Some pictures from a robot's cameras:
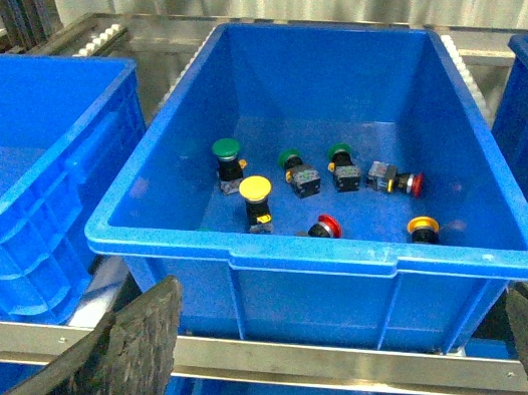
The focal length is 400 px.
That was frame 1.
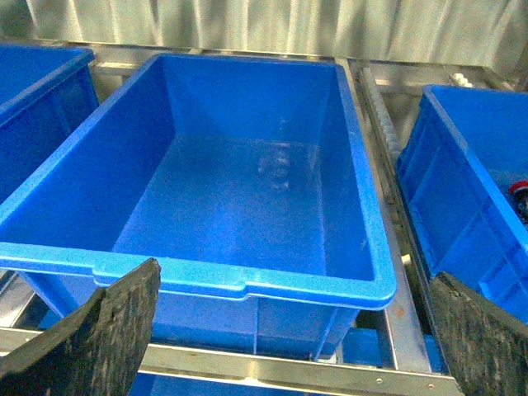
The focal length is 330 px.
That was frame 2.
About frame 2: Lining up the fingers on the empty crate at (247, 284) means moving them 2.1 centimetres left and 10.5 centimetres down.
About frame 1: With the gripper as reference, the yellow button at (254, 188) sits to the left.
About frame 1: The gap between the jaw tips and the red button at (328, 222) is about 40.4 centimetres.
